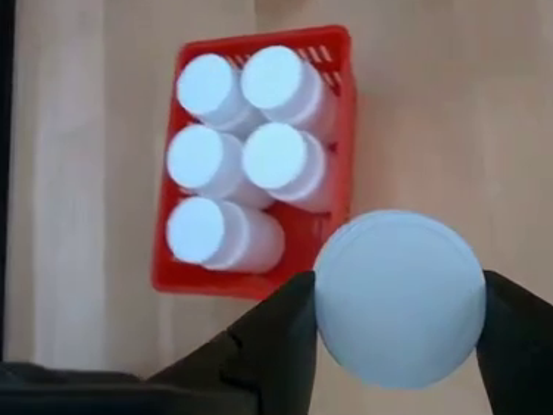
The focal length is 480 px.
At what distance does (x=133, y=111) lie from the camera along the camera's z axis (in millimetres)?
409

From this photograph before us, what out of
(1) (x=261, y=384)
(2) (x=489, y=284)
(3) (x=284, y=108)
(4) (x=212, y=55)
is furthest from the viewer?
(4) (x=212, y=55)

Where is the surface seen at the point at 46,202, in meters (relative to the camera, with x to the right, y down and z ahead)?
(-0.190, -0.004, 0.433)

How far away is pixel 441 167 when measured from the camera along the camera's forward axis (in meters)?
0.284

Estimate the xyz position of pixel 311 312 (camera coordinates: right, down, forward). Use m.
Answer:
(0.006, 0.018, 0.082)

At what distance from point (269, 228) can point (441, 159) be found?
0.375 feet

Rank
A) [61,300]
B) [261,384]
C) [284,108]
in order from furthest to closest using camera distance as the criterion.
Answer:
1. [61,300]
2. [284,108]
3. [261,384]

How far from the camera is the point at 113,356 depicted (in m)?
0.373

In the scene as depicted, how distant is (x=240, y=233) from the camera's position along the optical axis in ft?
0.866

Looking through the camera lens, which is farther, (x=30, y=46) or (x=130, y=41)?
(x=30, y=46)

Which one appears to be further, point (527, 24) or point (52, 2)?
point (52, 2)

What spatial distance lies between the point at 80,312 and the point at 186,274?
0.476ft

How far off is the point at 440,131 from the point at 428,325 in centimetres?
21.9

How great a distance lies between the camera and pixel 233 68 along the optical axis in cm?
27.9

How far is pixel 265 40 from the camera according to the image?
0.290m

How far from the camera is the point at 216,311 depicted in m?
0.340

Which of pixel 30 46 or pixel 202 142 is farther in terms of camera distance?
pixel 30 46

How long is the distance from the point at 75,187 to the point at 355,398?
11.17 inches

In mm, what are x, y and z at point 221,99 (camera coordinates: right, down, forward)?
(-30, -61, 277)

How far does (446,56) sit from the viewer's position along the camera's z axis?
0.295 meters

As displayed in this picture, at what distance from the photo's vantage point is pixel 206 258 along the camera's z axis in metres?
0.265

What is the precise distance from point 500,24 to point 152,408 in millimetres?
315
